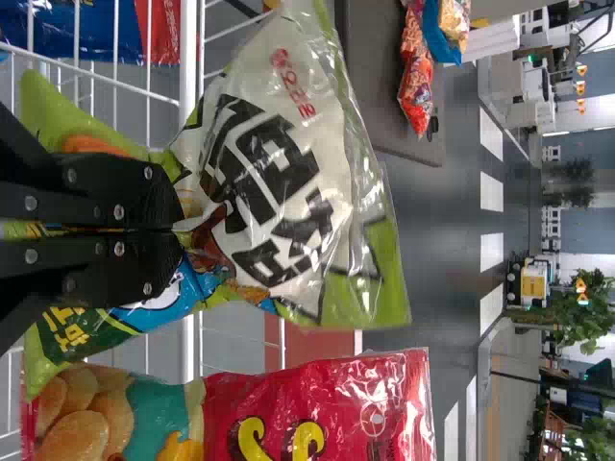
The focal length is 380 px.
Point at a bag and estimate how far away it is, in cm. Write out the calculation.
Pixel: (363, 410)
Edge pixels: (22, 405), (430, 405)
Size in the image = 430 - 22 = 408 px
Physical size ≈ 22.2 cm
Depth = focal length · physical size / size in the image = 380 · 22.2 / 408 = 20.7 cm
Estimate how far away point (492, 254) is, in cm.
583.9
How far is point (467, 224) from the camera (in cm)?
477.6
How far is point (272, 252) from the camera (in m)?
0.165
